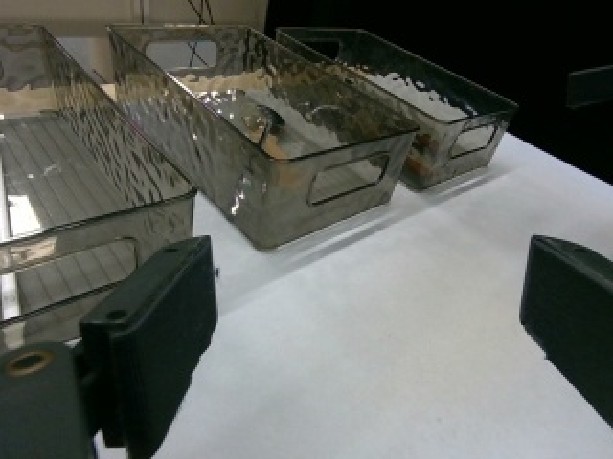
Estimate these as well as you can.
**Question:** How far off is pixel [562, 228] from pixel [152, 54] (inches)?
**Answer:** 17.8

**Question:** How far is pixel [81, 238] to pixel [58, 349] (inches)?
**Answer:** 5.3

**Question:** So which is further, pixel [58, 349] or pixel [188, 224]?
**Answer:** pixel [188, 224]

**Question:** Looking from the camera, how much further away is pixel [152, 54] than pixel [0, 282] (inches)?
**Answer:** 7.6

**Question:** Give me the depth of pixel [121, 203]. I need it in inches.
**Answer:** 12.3

